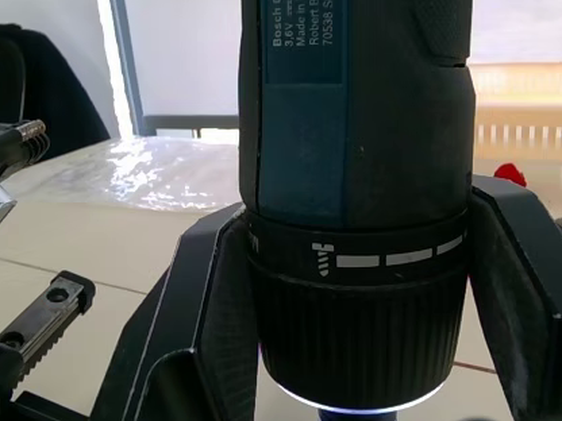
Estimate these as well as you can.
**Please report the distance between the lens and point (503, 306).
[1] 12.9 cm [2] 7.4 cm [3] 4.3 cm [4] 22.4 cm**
[2] 7.4 cm

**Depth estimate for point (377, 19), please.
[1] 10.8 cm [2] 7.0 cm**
[2] 7.0 cm

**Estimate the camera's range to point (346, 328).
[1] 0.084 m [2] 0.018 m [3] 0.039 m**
[1] 0.084 m

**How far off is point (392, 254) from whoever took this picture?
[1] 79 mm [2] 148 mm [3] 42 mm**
[1] 79 mm

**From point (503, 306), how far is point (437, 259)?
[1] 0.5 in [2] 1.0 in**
[1] 0.5 in

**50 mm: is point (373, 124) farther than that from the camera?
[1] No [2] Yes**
[2] Yes

